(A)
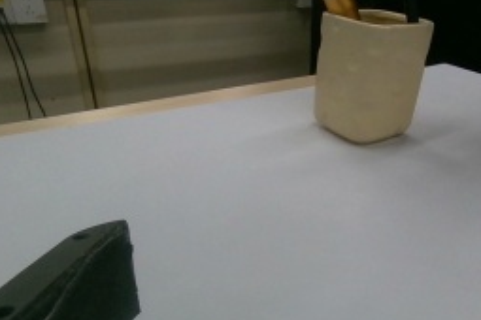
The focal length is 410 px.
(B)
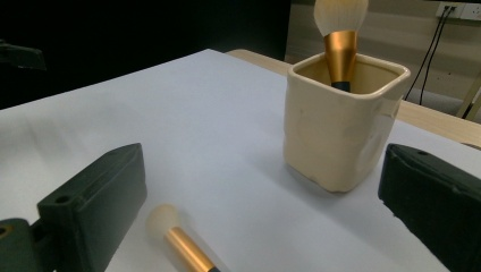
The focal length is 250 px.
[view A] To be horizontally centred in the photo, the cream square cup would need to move left.
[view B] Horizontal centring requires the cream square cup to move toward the left.
